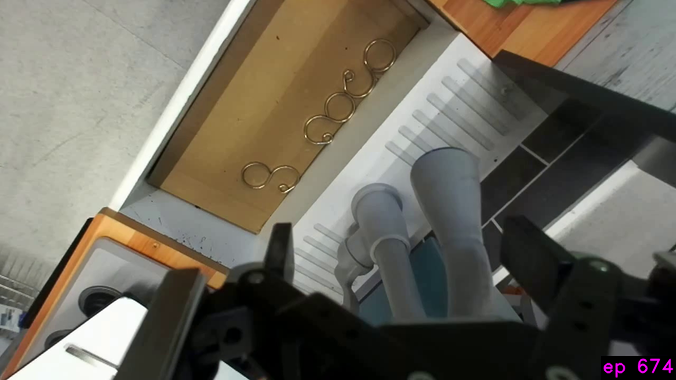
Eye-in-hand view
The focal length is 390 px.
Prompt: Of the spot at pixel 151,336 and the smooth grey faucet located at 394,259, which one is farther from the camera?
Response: smooth grey faucet located at 394,259

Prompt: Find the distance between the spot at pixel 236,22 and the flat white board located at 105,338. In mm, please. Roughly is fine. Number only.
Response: 326

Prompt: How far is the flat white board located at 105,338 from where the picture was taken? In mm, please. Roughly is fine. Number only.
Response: 384

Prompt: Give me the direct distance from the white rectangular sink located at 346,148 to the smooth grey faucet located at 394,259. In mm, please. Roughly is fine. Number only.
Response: 135

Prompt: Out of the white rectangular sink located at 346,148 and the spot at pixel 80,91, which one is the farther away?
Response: spot at pixel 80,91

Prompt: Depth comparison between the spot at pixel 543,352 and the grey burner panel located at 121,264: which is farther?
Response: grey burner panel located at 121,264

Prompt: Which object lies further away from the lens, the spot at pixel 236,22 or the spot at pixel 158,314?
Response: spot at pixel 236,22

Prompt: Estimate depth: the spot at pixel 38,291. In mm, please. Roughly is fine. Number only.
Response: 1100

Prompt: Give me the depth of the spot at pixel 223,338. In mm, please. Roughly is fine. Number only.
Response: 112

